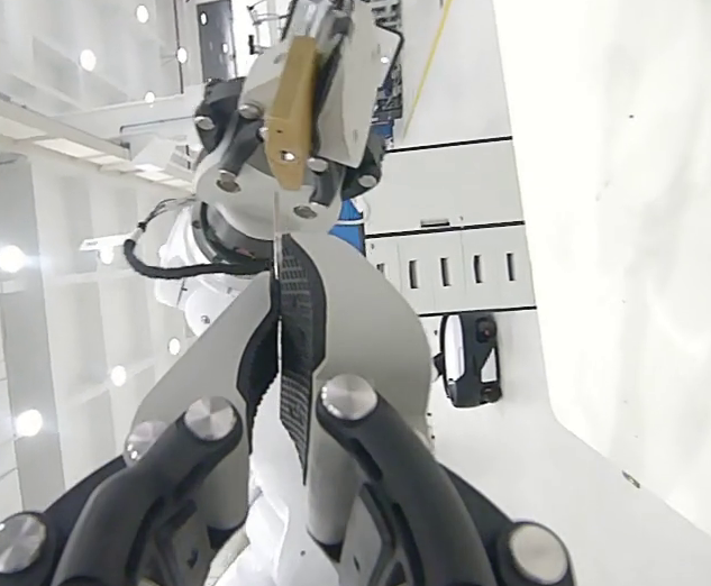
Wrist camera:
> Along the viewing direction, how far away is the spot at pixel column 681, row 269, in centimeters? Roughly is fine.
39
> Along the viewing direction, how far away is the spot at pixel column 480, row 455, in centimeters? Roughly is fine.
392
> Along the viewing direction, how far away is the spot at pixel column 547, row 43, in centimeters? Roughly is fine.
55
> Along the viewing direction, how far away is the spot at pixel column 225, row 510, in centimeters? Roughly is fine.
10
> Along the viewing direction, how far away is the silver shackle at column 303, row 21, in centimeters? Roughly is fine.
24
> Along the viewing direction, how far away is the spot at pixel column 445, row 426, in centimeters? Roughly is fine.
460
